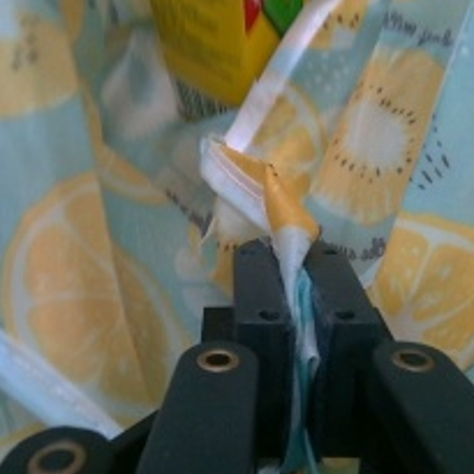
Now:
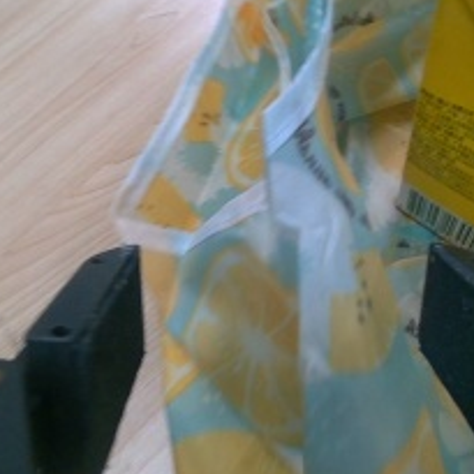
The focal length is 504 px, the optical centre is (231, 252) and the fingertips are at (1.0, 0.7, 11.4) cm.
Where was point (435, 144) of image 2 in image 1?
[167, 10]
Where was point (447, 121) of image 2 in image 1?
out of view
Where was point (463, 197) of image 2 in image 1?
[205, 68]
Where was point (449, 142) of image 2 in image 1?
[173, 2]
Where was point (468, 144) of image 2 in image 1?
out of view
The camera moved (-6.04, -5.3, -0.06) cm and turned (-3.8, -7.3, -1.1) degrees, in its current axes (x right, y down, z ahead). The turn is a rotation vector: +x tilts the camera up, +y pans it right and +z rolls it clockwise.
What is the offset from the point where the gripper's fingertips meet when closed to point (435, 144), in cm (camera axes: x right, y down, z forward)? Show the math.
Match in image 1: (167, 10)
Lens distortion: small
Corrected for the turn = (167, 10) rotated by (3.8, 7.3, 1.1) degrees = (236, -31)
Shift in x = 236 - 435 = -199 px
Pixels from centre = 236 - 231 = 5 px
Depth = (focal length × move right - pixels from centre × move ahead) / shift = (504 × (-6.04) - 5 × (-0.06)) / (-199) = (-3044.16 - (-0.3)) / (-199) = -3043.86 / (-199) = 15.3 cm
Right of the camera = (x - centre x) × depth / focal length = (435 - 231) × 15.3 / 504 = 6.2 cm
Down from the camera = (y - centre y) × depth / focal length = (144 - 252) × 15.3 / 504 = -3.3 cm
Offset = (right, down, depth) - fingertips = (6.2, -3.3, 15.3) - (1.0, 0.7, 11.4) = (5.2, -4.0, 3.9) cm
If I closed now, would that point be between the fingertips? no
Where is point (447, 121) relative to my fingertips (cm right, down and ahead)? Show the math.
Match in image 1: out of view, so can't triangulate
Depth by eye ≈ 14.0 cm
Right of the camera = (x - centre x) × depth / focal length = (447 - 231) × 14.0 / 504 = 6.0 cm
Down from the camera = (y - centre y) × depth / focal length = (121 - 252) × 14.0 / 504 = -3.6 cm
Offset = (right, down, depth) - fingertips = (6.0, -3.6, 14.0) - (1.0, 0.7, 11.4) = (5.0, -4.3, 2.6) cm
If I closed now, would that point be between the fingertips? no
